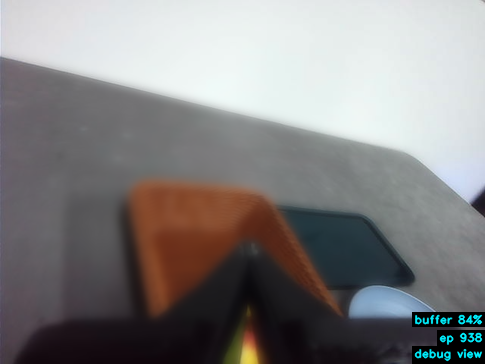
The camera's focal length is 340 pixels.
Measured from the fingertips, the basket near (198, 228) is 32.9 cm away.
